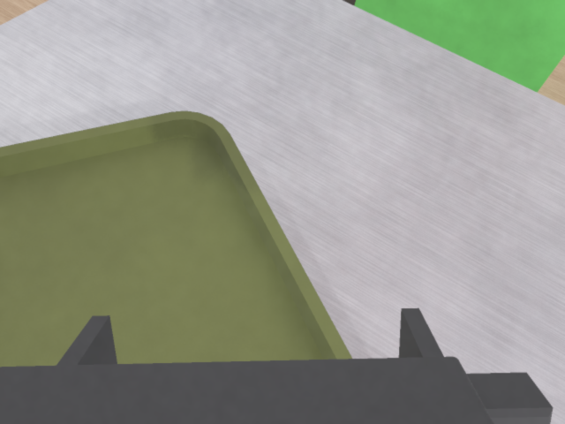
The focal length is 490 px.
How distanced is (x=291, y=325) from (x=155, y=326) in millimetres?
65

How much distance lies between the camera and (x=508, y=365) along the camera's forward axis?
0.248 metres

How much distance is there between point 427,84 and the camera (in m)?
0.373

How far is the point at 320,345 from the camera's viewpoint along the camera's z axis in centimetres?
23.2

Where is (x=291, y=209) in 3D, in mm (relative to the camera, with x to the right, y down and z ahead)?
(5, -1, 285)

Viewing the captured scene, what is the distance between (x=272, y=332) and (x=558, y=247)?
0.187m

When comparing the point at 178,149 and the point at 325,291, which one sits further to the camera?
the point at 178,149

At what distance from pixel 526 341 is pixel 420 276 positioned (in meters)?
0.062

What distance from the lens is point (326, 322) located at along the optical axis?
0.745ft

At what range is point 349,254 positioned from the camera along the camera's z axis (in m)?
0.273

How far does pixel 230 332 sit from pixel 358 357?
63 mm

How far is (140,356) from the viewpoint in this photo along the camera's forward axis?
0.220 m

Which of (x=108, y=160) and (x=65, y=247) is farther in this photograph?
(x=108, y=160)

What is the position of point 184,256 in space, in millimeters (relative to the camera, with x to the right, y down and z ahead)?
(-50, 23, 253)

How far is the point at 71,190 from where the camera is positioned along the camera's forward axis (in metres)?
0.266

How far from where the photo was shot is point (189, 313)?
236mm

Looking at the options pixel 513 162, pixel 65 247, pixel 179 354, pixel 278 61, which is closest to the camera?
pixel 179 354

